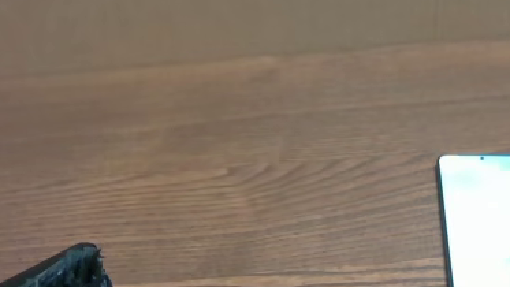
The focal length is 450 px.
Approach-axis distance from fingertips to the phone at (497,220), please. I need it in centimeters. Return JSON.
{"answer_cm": 17.3}
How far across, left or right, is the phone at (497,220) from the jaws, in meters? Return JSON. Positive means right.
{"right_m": 0.121}
